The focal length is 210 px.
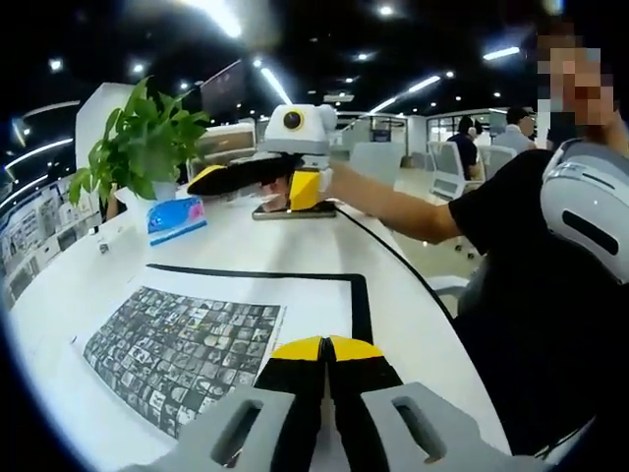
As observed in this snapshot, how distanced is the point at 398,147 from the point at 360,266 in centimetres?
103.1

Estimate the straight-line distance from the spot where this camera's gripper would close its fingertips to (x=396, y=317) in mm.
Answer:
71

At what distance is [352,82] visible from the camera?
378.6 cm

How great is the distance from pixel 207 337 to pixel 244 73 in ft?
5.08

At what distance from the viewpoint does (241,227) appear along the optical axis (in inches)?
13.89

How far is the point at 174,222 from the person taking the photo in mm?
333

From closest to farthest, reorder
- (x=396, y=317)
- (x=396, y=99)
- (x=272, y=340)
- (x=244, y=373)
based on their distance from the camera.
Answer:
(x=244, y=373), (x=272, y=340), (x=396, y=317), (x=396, y=99)

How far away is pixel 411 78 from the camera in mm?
3197

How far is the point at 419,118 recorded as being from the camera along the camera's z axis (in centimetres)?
492.9

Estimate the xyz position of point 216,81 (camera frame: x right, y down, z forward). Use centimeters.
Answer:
(-82.1, -121.9, 109.9)

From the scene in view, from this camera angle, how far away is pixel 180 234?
34.0cm

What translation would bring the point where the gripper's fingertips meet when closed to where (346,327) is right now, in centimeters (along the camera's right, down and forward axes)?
(2.0, 1.6, 2.0)

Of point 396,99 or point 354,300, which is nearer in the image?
point 354,300

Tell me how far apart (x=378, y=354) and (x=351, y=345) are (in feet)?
0.05

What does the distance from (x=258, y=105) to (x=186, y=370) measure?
582.8 cm

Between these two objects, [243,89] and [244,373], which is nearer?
[244,373]

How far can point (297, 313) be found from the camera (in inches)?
6.27

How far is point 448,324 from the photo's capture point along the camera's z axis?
13.8 cm

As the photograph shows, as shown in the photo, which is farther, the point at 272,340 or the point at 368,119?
the point at 368,119

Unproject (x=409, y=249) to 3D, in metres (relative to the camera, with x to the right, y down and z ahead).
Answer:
(0.854, 0.102, 1.929)

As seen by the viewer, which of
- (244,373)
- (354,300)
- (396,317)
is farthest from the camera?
(354,300)

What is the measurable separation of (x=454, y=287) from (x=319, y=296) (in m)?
0.42

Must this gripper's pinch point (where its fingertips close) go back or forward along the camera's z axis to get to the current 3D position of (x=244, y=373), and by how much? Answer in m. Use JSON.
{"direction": "back", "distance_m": 0.020}

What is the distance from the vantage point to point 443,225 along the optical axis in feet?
1.14

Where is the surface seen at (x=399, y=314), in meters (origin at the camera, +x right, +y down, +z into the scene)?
(0.064, 0.063, 0.158)

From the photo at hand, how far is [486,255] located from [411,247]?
1731mm

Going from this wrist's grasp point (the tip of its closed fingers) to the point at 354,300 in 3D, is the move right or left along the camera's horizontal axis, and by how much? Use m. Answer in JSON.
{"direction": "right", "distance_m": 0.030}
